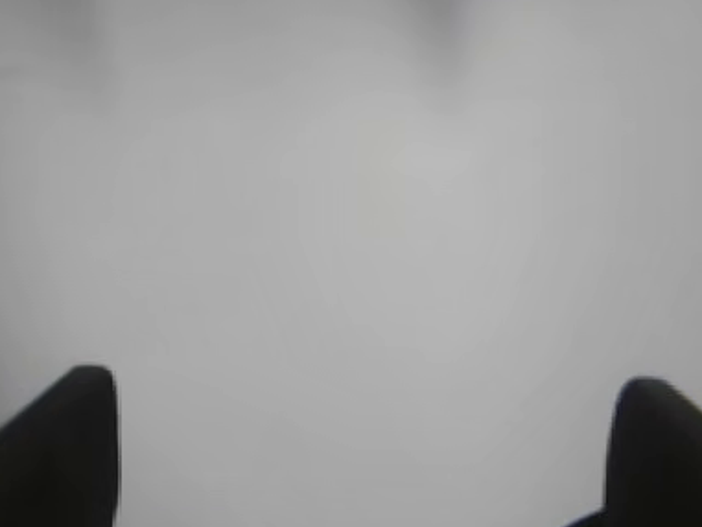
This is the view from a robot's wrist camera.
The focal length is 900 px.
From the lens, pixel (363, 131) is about 19.5 centimeters away.
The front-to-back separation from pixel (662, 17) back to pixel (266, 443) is 4.7 centimeters.
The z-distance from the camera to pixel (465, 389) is 23.0 centimeters.
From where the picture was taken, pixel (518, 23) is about 18.6 centimeters away.
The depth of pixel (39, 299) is 21.0 centimeters.
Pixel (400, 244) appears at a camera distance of 20.9 centimeters.
